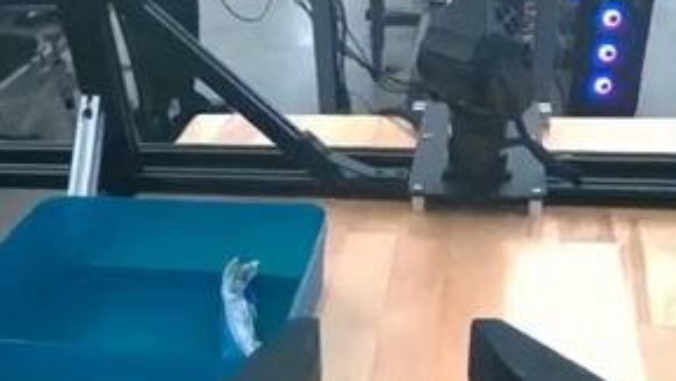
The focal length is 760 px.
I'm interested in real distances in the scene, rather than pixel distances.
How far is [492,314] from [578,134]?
0.322 meters

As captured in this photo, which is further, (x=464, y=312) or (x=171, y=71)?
(x=171, y=71)

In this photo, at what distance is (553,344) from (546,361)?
0.490 meters

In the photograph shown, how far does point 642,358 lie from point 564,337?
0.055m

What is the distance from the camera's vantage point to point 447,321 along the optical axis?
579mm

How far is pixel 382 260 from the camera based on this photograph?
657 mm

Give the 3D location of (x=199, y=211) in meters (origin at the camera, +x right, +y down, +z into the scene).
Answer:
(-0.115, 0.018, 0.629)

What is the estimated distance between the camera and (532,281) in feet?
2.020

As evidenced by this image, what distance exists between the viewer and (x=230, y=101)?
720mm

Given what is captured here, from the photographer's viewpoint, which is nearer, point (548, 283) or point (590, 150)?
point (548, 283)

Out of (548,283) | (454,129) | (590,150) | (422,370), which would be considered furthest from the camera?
(590,150)

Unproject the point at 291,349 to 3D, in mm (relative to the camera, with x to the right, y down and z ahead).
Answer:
(-6, 19, 90)

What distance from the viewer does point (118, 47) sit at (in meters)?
0.736

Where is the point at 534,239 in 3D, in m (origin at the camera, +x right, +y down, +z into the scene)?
(0.174, 0.044, 0.665)

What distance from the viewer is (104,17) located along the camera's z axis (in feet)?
2.283

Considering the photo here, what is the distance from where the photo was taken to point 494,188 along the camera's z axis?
0.701 meters

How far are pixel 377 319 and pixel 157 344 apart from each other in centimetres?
17.3

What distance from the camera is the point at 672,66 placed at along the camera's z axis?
310.4cm

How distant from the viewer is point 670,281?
23.72 inches

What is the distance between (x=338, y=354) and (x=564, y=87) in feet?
7.930

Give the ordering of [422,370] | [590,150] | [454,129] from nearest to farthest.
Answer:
1. [422,370]
2. [454,129]
3. [590,150]

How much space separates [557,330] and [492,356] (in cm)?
49.6
